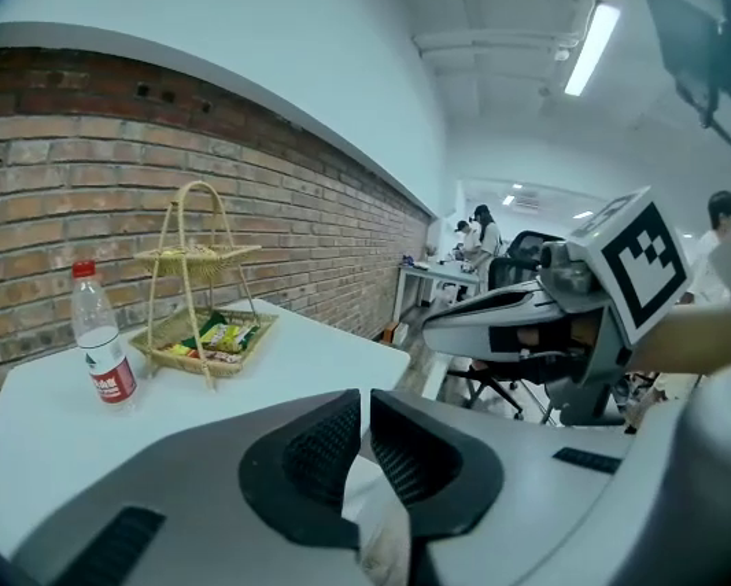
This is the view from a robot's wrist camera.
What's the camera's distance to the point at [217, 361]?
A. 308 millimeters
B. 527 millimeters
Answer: A
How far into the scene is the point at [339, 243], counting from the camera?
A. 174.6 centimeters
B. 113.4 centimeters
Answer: B
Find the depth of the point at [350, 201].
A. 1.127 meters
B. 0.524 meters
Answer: A
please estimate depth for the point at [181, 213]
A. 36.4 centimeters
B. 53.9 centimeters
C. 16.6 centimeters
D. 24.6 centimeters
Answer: D
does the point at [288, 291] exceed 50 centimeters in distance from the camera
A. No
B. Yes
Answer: B
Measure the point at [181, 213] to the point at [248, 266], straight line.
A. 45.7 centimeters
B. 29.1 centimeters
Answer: A
